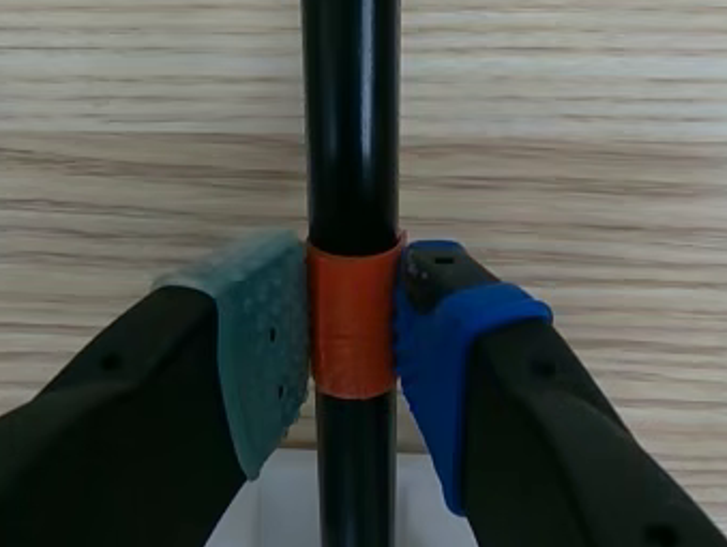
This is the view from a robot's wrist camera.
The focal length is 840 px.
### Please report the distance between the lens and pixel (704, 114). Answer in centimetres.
Depth: 13.6 cm.

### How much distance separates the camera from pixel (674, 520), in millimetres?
About 64 mm from the camera.

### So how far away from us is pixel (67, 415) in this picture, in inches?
About 3.0 in from the camera.

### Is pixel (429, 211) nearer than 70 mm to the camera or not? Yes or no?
No

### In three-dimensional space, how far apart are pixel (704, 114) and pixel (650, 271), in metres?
It's about 0.030 m.

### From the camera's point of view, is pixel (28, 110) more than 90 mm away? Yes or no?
Yes

